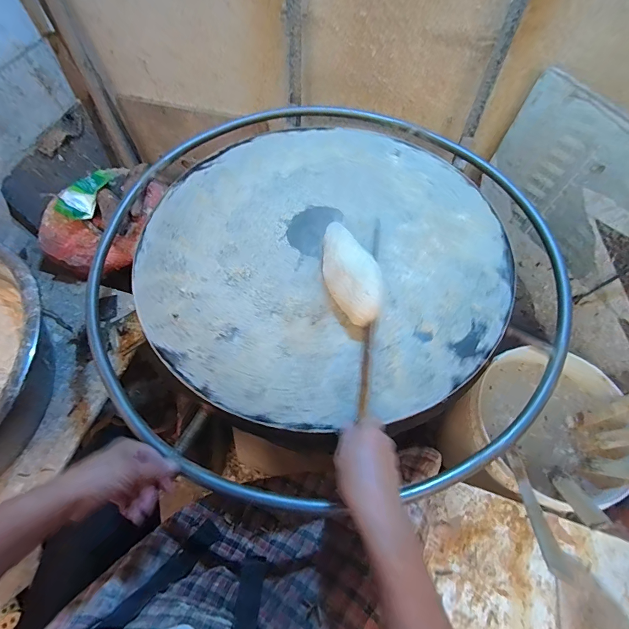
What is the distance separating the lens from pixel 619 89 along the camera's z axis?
0.724 meters

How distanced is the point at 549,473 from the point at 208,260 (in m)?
0.713

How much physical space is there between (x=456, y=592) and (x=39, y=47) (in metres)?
1.536

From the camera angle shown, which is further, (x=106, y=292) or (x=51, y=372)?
(x=106, y=292)

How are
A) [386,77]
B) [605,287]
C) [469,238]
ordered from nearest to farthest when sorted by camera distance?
[469,238]
[605,287]
[386,77]

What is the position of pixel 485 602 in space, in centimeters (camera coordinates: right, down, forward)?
(25.2, 42.4, 50.2)

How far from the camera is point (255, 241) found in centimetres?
59.4

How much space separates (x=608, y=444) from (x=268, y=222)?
0.739 meters

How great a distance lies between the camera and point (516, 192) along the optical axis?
25.87 inches

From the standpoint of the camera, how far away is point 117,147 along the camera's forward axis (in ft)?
3.486

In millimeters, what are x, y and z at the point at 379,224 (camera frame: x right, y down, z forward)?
(116, -160, 609)

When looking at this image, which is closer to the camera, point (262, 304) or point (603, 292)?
point (262, 304)

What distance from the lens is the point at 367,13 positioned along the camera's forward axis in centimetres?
73.2

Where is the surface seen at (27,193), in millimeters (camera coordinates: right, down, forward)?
(-787, -331, 936)

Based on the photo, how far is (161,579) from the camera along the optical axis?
45.8cm

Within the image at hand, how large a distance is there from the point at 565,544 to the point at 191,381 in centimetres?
63.6

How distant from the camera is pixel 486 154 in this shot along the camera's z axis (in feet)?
2.938

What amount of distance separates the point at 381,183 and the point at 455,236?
179 mm

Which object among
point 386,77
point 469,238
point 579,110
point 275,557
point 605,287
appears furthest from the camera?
point 386,77

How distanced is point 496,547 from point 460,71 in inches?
37.09

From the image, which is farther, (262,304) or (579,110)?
(579,110)

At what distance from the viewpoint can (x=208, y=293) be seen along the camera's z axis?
55.2 centimetres

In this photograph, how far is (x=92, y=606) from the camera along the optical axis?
1.346 ft
